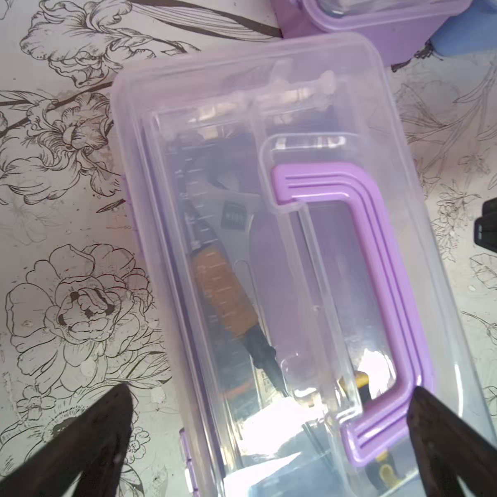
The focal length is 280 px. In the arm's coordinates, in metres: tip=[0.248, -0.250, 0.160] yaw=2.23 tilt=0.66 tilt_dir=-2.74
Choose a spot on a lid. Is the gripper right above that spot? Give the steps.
Lid: pixel (274, 187)
Spot straight below the gripper: (238, 335)
Offset right in the image ≈ 0.006 m
Offset up in the image ≈ 0.079 m
Image right, in the arm's axes = (cos(yaw), sin(yaw)) = (cos(2.23), sin(2.23)) = (-0.612, 0.790)
Image up, in the arm's axes = (-sin(yaw), cos(yaw)) = (-0.790, -0.612)
Move = offset right × image right + offset up × image up = 0.006 × (-0.612, 0.790) + 0.079 × (-0.790, -0.612) = (-0.066, -0.044) m
Goal = tip + move = (0.248, -0.250) + (-0.066, -0.044) = (0.182, -0.294) m
Length of the move = √((-0.066)² + (-0.044)²) = 0.079 m
Lined up (within 0.02 m)? 0.079 ≥ 0.02, so no
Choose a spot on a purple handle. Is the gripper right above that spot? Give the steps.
Purple handle: pixel (322, 182)
Spot straight below the gripper: (238, 335)
Offset right in the image ≈ 0.027 m
Offset up in the image ≈ 0.082 m
Image right, in the arm's axes = (cos(yaw), sin(yaw)) = (cos(2.23), sin(2.23)) = (-0.612, 0.790)
Image up, in the arm's axes = (-sin(yaw), cos(yaw)) = (-0.790, -0.612)
Move = offset right × image right + offset up × image up = 0.027 × (-0.612, 0.790) + 0.082 × (-0.790, -0.612) = (-0.081, -0.029) m
Goal = tip + move = (0.248, -0.250) + (-0.081, -0.029) = (0.167, -0.279) m
Length of the move = √((-0.081)² + (-0.029)²) = 0.086 m
Lined up (within 0.02 m)? 0.086 ≥ 0.02, so no
